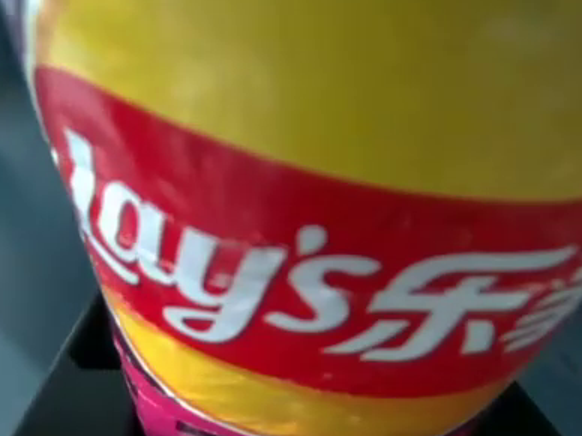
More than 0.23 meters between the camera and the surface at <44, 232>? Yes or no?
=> Yes
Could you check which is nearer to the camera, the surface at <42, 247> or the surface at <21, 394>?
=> surface at <21, 394>
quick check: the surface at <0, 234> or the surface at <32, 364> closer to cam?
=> surface at <32, 364>
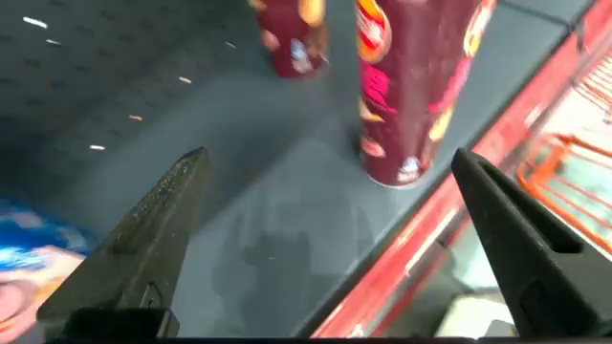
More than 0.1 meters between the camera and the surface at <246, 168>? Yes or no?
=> Yes
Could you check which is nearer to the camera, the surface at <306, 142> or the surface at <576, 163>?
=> surface at <306, 142>
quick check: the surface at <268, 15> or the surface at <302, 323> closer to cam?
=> surface at <302, 323>
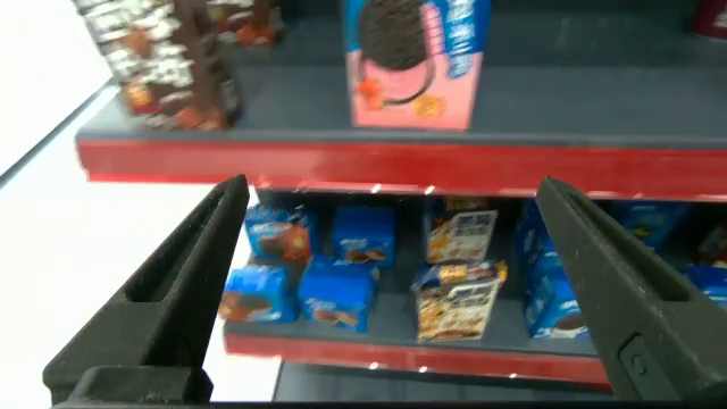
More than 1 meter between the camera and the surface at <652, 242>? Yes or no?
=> No
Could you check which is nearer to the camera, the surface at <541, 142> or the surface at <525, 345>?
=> surface at <541, 142>
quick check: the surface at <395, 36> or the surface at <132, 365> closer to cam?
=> surface at <132, 365>
